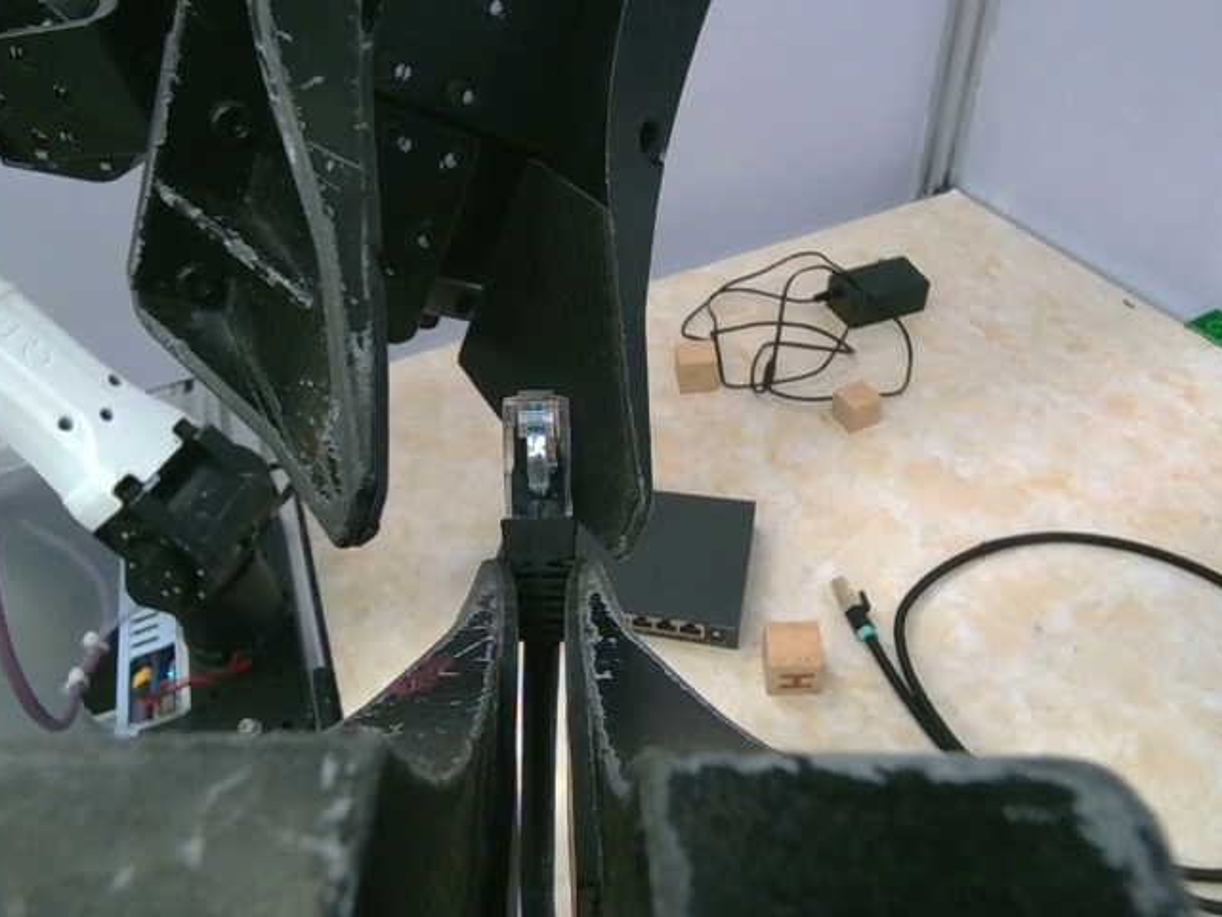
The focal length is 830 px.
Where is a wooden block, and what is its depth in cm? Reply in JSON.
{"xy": [795, 654], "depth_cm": 45.6}
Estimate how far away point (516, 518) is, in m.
0.135
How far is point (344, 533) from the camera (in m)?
0.115
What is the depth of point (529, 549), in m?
0.134
